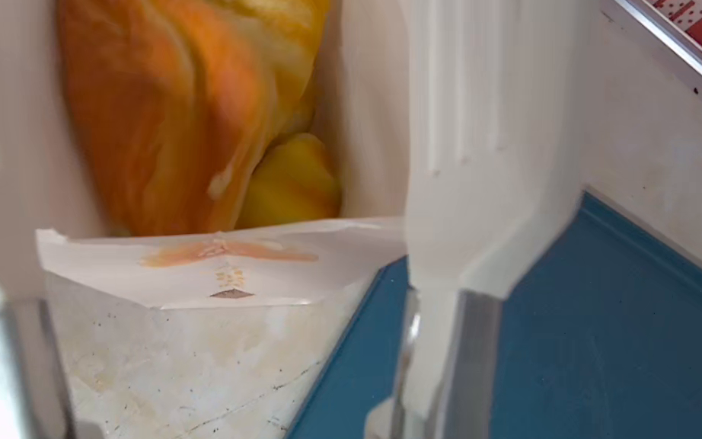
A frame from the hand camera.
What distance separates pixel x=677, y=89 from the camera?
Answer:
48.0 centimeters.
Do you think pixel x=294, y=18 or pixel x=165, y=127 is closer to the camera?
Answer:
Pixel x=165, y=127.
Estimate how far from the lens pixel x=671, y=77 is.
Answer:
48.1 centimeters.
Relative to the camera, is pixel x=104, y=367 farther off than pixel x=620, y=360?
Answer:
No.
Please give distance of pixel x=671, y=77 from pixel x=620, y=360.
Answer:
22.7 centimeters.
Can you tell how far pixel x=128, y=77 is from the camera?
Answer:
18.9 centimeters.
